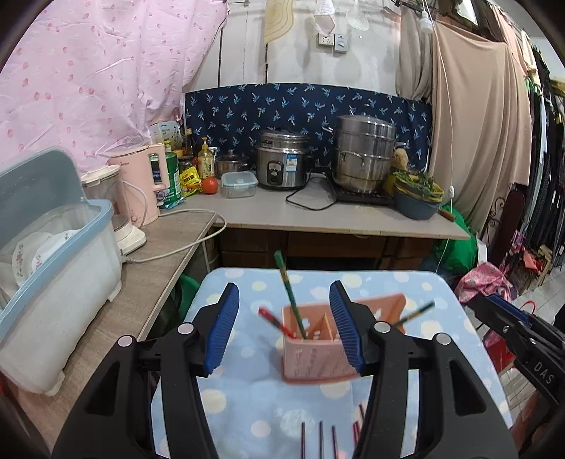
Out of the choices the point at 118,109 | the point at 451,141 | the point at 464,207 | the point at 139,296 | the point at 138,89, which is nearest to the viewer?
the point at 139,296

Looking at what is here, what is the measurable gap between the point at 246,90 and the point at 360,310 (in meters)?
1.203

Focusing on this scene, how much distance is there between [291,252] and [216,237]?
309mm

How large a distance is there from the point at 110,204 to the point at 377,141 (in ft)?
2.860

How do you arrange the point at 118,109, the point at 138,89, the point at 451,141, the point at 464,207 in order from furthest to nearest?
the point at 464,207
the point at 451,141
the point at 138,89
the point at 118,109

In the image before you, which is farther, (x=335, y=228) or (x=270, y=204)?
(x=270, y=204)

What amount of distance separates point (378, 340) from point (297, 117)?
1.166 metres

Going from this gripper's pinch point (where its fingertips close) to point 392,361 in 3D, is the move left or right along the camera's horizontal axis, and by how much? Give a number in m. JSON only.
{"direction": "right", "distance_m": 0.036}

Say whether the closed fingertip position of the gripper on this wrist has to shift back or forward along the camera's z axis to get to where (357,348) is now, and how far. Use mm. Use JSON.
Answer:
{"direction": "back", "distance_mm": 61}

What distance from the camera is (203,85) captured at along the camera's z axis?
3.393 ft

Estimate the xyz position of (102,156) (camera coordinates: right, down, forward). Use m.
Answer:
(-0.608, -0.244, 0.514)

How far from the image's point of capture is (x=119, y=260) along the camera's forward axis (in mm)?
337

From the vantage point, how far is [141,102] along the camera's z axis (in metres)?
0.674

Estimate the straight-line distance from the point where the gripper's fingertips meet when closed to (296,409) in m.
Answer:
0.272

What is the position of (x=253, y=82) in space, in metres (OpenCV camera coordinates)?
(-0.174, -0.845, 1.039)

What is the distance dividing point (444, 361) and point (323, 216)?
0.725 meters

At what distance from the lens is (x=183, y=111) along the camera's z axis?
1030 mm

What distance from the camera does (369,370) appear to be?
0.062m

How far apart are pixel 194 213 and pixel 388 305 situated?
0.625 metres

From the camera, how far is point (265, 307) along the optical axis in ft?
1.461

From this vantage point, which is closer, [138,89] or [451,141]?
[138,89]

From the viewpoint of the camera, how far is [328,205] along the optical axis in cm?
86.0

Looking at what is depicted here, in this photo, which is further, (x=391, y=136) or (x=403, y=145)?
(x=403, y=145)

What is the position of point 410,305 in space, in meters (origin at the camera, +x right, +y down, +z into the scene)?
(0.304, 0.183, 0.432)

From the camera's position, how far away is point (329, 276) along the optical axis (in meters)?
0.537

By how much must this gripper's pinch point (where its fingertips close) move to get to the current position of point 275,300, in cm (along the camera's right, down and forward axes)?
(-1.8, 12.3, 33.5)

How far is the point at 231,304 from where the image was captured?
4.17 inches
